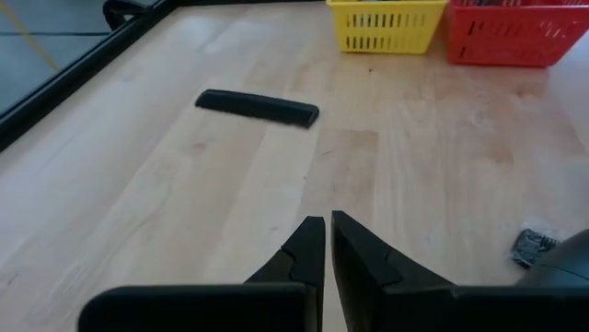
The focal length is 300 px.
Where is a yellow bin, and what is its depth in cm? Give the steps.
Pixel: (381, 27)
Opposite edges: (335, 27), (435, 27)
Size in pixels = 435 − 335 = 100 px
Physical size ≈ 9.6 cm
Depth = focal length × physical size / size in pixels = 300 × 9.6 / 100 = 28.8 cm
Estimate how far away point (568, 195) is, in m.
0.19
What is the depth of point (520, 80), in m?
0.27
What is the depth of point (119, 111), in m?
0.31
